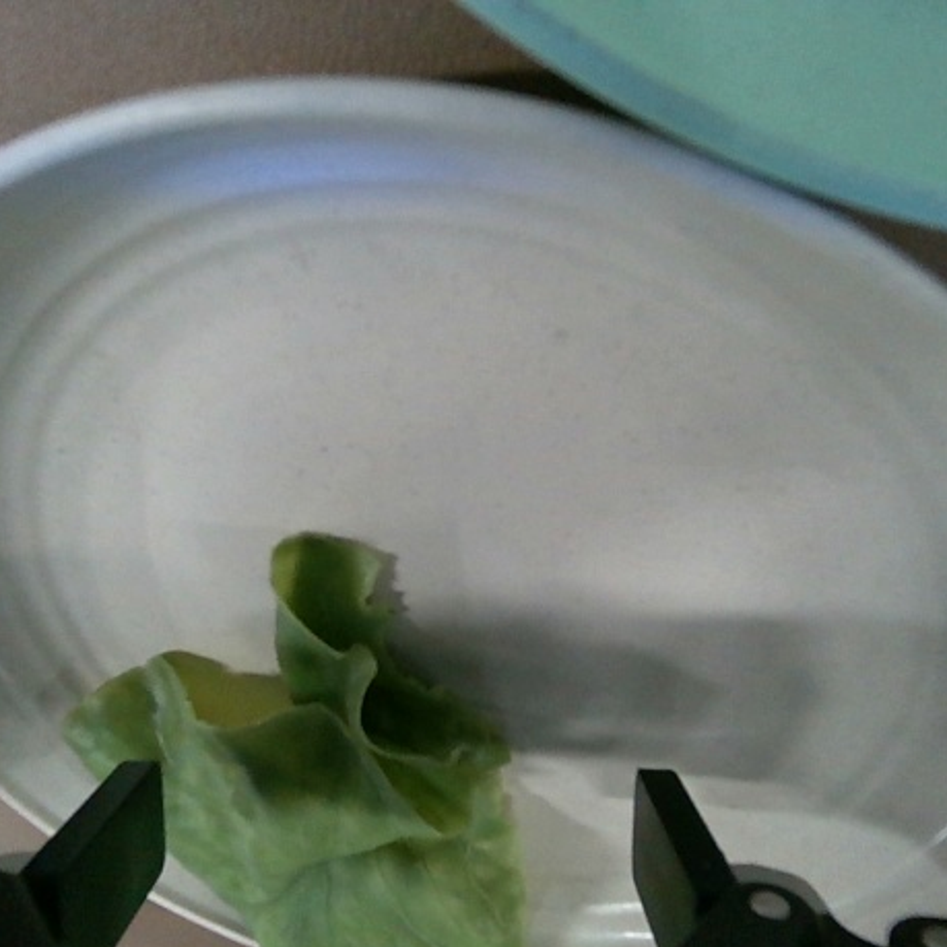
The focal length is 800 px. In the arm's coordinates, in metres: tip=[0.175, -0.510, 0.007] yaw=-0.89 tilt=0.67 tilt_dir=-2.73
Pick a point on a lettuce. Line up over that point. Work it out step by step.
Lettuce: pixel (335, 803)
Spot straight below the gripper: (399, 806)
Error right in the image ≈ -0.008 m
Error up in the image ≈ 0.018 m
Image right, in the arm's axes = (cos(yaw), sin(yaw)) = (cos(-0.89), sin(-0.89)) = (0.629, -0.777)
Image up, in the arm's axes = (-sin(yaw), cos(yaw)) = (0.777, 0.629)
Move = error right × image right + error up × image up = -0.008 × (0.629, -0.777) + 0.018 × (0.777, 0.629) = (0.009, 0.018) m
New position = tip + move = (0.175, -0.510) + (0.009, 0.018) = (0.184, -0.492) m
Length of the move = √(0.009² + 0.018²) = 0.02012 m
Already lined up (within 0.02 m)? 0.02012 ≥ 0.02, so no
